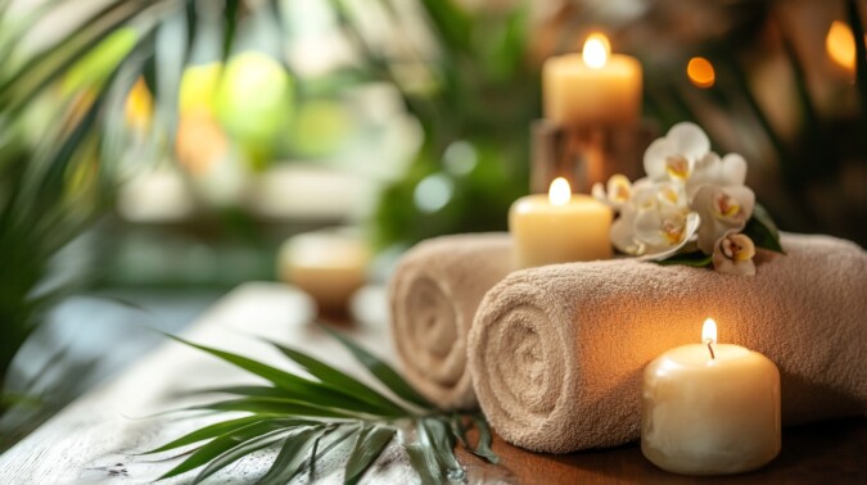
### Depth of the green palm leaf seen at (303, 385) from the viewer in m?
roughly 0.924 m

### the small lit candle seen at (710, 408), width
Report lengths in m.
roughly 0.070 m

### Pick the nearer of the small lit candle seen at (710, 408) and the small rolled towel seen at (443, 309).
the small lit candle

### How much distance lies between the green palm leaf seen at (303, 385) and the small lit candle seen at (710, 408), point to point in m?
roughly 0.224 m

